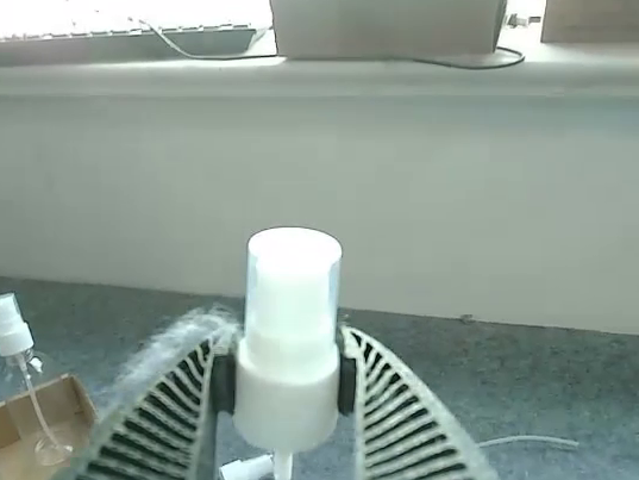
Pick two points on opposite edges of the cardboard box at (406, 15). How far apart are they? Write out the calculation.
True size ≈ 17.7 cm
Endpoints: (274, 28), (505, 7)
Apparent size = √((505 - 274)² + (28 - 7)²) = 232 px
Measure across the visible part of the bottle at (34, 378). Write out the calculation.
True size ≈ 4.3 cm
Endpoints: (6, 384), (59, 373)
Apparent size = √((59 - 6)² + (384 - 373)²) = 54 px
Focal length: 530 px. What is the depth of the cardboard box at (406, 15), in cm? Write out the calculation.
Distance from the camera = focal length × true size / apparent size = 530 × 17.7 / 232 = 40.4 cm
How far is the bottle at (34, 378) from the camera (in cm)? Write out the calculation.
Distance from the camera = focal length × true size / apparent size = 530 × 4.3 / 54 = 42.2 cm
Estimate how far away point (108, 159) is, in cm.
57.3
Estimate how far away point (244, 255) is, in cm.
59.0
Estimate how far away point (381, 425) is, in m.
0.096
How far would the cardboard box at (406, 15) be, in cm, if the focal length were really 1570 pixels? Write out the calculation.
Distance from the camera = focal length × true size / apparent size = 1570 × 17.7 / 232 = 119.8 cm
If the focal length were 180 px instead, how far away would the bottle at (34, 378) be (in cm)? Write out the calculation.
Distance from the camera = focal length × true size / apparent size = 180 × 4.3 / 54 = 14.3 cm
